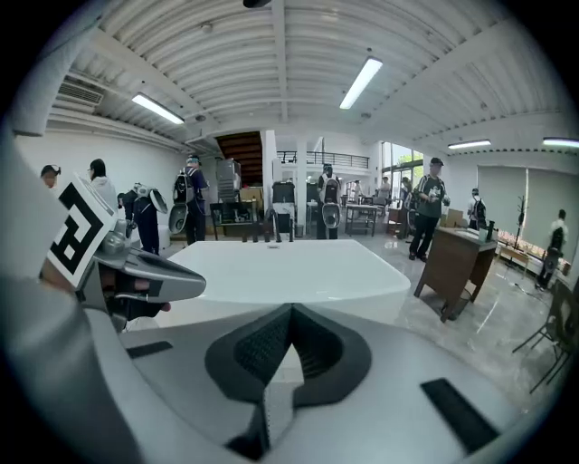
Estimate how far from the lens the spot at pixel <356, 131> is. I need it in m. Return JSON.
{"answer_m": 2.75}
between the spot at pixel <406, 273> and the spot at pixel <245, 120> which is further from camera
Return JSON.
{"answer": "spot at pixel <245, 120>"}
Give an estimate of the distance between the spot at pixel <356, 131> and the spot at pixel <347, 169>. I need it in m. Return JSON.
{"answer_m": 3.81}
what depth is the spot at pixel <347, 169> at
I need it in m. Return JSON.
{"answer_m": 6.28}
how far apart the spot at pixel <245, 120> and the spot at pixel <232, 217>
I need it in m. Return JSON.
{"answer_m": 2.40}
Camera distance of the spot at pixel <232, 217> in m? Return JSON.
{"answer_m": 3.20}
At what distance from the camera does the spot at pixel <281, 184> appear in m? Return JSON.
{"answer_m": 3.34}
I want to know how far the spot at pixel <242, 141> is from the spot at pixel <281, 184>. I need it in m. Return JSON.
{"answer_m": 1.79}
